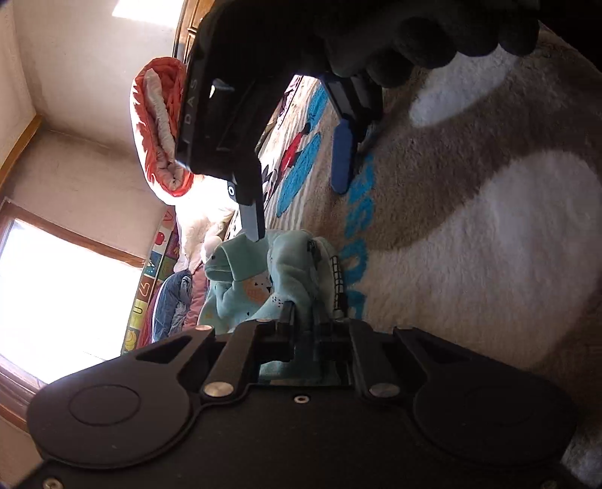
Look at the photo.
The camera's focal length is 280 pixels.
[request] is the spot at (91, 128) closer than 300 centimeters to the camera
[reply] yes
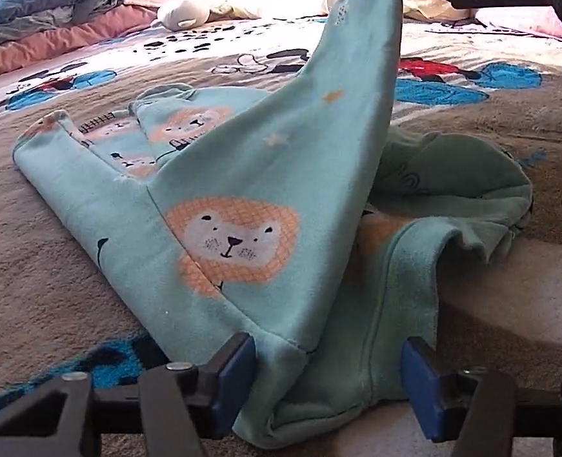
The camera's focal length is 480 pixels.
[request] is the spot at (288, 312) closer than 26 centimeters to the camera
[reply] yes
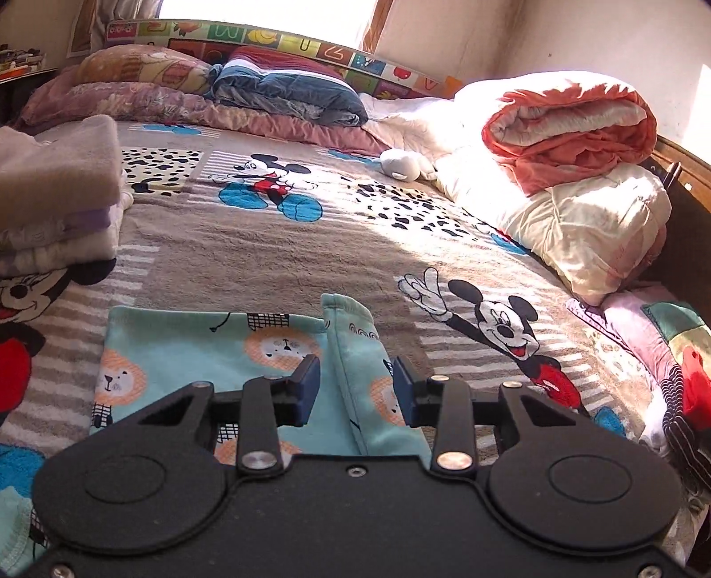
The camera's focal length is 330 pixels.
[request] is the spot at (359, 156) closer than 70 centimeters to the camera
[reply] no
